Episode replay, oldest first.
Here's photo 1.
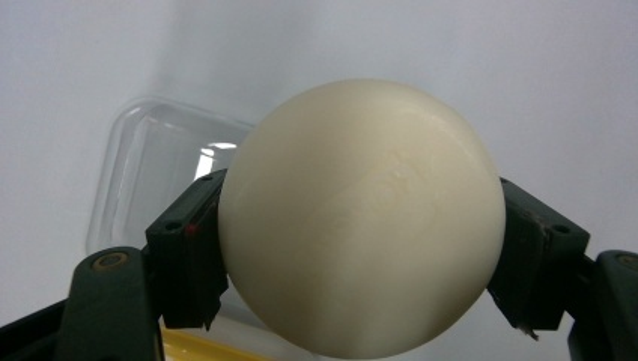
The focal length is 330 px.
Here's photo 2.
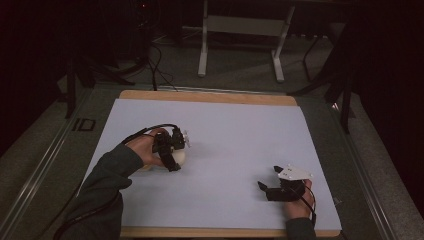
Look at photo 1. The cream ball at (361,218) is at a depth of 6.7 centimeters.
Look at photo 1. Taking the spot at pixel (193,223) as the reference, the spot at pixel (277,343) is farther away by 10.3 centimeters.
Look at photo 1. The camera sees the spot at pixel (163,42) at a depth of 16.4 centimeters.
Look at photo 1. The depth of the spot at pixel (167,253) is 6.7 centimeters.
